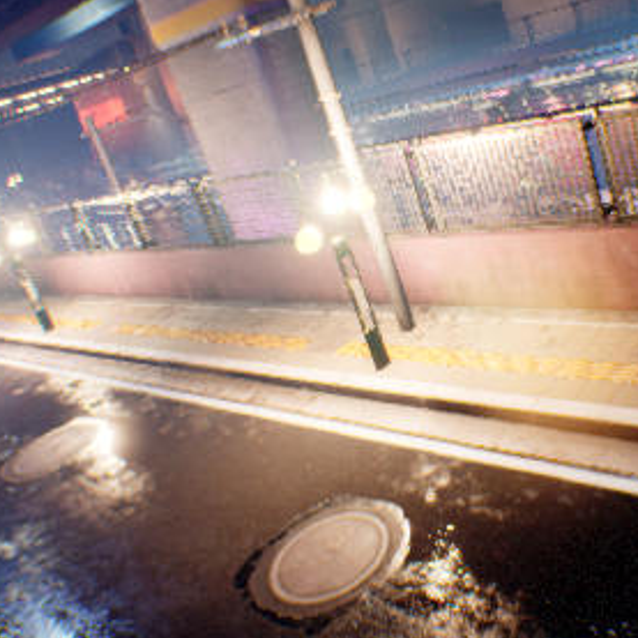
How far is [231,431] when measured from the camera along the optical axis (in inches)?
368

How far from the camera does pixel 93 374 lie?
13422 mm

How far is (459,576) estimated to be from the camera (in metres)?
5.63

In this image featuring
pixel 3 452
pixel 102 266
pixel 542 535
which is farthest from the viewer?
pixel 102 266

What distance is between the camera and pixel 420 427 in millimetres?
7766

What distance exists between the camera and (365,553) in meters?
6.30

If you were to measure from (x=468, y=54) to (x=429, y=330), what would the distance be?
53955mm

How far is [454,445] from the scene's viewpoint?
7.24 meters

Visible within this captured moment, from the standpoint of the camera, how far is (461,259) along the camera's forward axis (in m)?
9.28

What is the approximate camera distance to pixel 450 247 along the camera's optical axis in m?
9.32

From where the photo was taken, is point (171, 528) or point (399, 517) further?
point (171, 528)

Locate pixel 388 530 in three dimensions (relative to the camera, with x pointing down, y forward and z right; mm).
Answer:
(1781, 6455, 630)

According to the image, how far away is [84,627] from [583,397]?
4831 millimetres

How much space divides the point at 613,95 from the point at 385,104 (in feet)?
34.3

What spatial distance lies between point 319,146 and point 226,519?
25.7 feet

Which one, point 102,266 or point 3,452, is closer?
point 3,452

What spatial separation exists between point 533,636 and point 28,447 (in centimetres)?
840

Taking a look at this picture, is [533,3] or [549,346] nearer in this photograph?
[549,346]

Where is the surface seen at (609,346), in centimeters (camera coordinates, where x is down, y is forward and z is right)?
(28, 740, 304)

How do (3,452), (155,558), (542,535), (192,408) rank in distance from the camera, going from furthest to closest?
1. (3,452)
2. (192,408)
3. (155,558)
4. (542,535)

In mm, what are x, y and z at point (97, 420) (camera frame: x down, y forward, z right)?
(1400, 11311, -3099)

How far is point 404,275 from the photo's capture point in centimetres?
1020

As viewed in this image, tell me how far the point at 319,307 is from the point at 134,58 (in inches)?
1559
